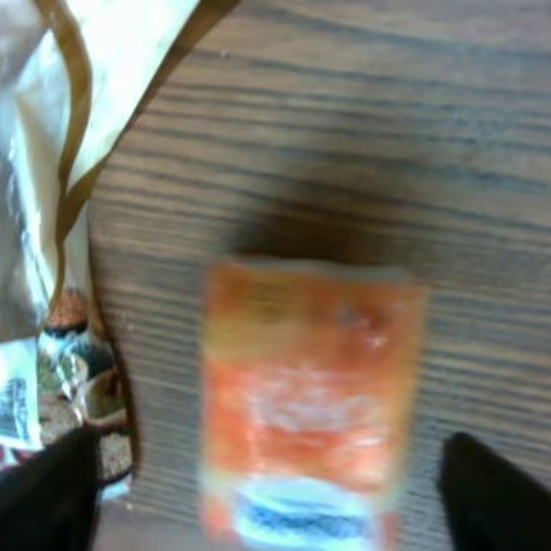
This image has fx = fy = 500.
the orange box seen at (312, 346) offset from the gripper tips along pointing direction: 31 mm
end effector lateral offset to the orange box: right: 9 mm
